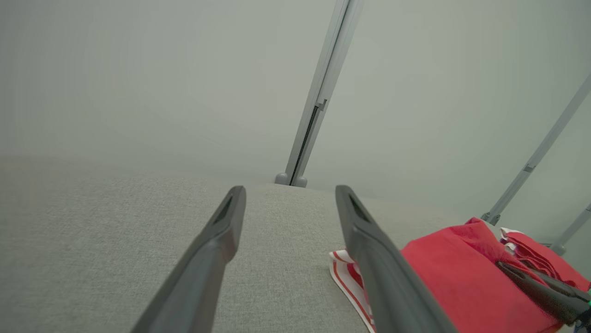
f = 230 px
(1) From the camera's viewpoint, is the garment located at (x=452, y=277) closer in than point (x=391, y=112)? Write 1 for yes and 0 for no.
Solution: 1
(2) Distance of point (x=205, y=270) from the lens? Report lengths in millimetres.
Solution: Around 64 millimeters
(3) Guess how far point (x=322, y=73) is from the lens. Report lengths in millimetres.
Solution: Around 633 millimeters
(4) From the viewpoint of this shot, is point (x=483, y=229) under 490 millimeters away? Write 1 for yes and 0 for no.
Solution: 1
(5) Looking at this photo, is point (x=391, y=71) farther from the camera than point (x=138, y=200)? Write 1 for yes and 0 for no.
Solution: 1
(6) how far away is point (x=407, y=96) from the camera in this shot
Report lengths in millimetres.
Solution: Around 709 millimeters
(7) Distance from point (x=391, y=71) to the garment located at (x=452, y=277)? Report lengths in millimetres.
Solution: Around 611 millimeters
